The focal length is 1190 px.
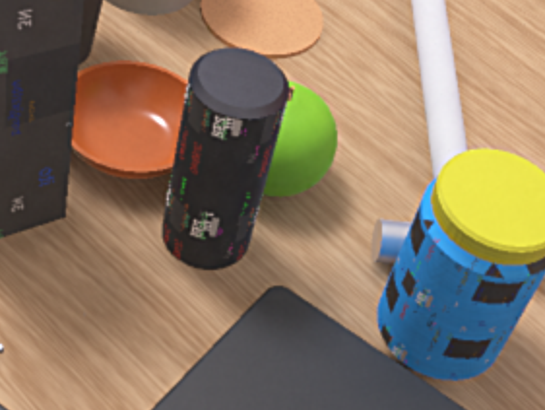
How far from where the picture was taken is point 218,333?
675 mm

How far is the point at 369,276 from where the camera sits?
2.368 feet

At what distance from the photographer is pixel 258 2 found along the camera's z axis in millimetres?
866

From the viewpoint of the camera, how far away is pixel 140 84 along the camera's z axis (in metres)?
0.771
